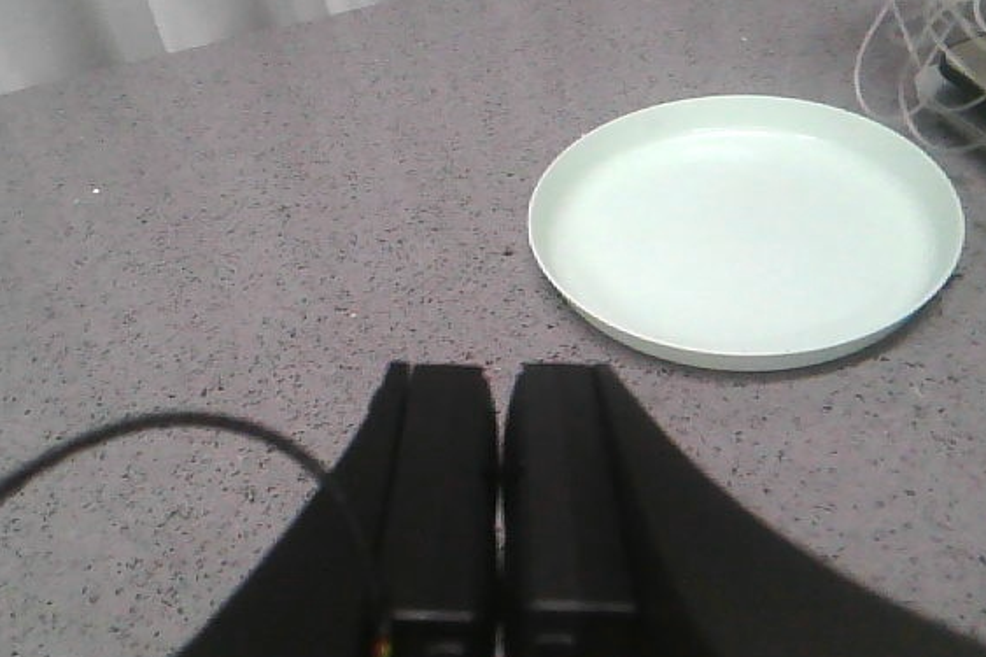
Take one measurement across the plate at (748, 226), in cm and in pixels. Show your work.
Real size ≈ 18.2 cm
Edge pixels: (528, 233), (965, 233)
Size in the image = 965 - 528 = 437 px
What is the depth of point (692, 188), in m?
0.43
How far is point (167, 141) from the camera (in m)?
0.56
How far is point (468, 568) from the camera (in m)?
0.08
